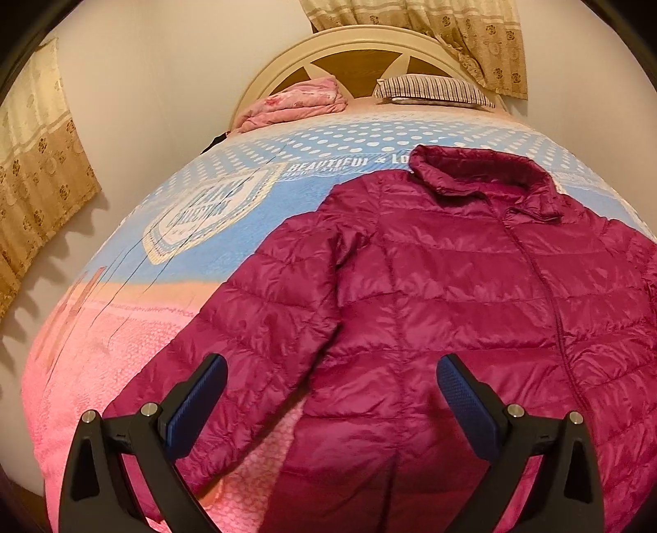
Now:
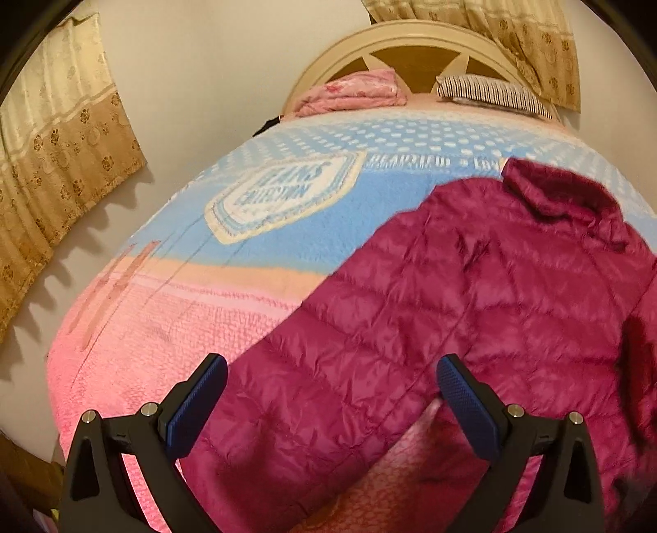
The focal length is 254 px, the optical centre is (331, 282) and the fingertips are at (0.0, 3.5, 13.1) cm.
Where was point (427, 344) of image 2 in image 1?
[284, 338]
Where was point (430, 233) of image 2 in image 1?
[314, 233]
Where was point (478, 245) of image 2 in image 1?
[359, 238]
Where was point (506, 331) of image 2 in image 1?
[377, 321]
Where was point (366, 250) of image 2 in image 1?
[253, 256]
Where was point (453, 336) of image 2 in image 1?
[309, 329]
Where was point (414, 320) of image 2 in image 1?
[277, 316]
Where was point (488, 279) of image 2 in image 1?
[362, 270]
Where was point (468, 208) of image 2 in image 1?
[361, 203]
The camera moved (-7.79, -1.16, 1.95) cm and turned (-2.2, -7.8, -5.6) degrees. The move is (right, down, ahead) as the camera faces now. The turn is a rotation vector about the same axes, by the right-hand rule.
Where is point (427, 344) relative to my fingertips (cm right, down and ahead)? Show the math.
Match in image 1: (284, 338)
Lens distortion: too large to triangulate
Depth by eye ≈ 16.1 cm
Right of the camera ≈ 6.6 cm
Down from the camera ≈ 4.2 cm
From the fingertips = (right, down, depth) − fingertips = (6.6, 4.2, 16.1) − (0.0, 3.5, 13.1) = (6.6, 0.7, 3.0) cm
Between the fingers? no
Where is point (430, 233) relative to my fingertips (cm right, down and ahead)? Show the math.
Match in image 1: (314, 233)
Lens distortion: too large to triangulate
Depth by eye ≈ 23.0 cm
Right of the camera ≈ 9.6 cm
Down from the camera ≈ -4.8 cm
From the fingertips = (right, down, depth) − fingertips = (9.6, -4.8, 23.0) − (0.0, 3.5, 13.1) = (9.6, -8.3, 9.9) cm
Between the fingers? no
